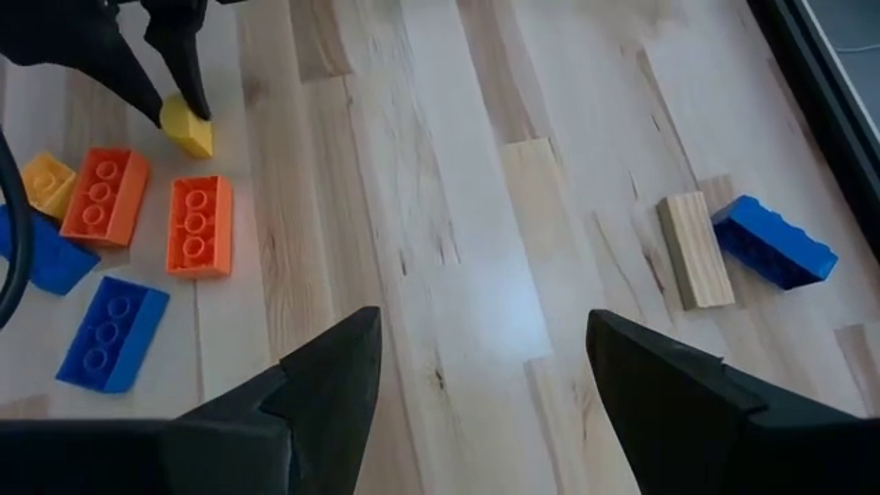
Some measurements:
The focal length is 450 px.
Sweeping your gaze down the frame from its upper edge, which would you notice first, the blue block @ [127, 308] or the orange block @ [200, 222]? The orange block.
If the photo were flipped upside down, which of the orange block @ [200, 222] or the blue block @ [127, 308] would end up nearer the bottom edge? The orange block.
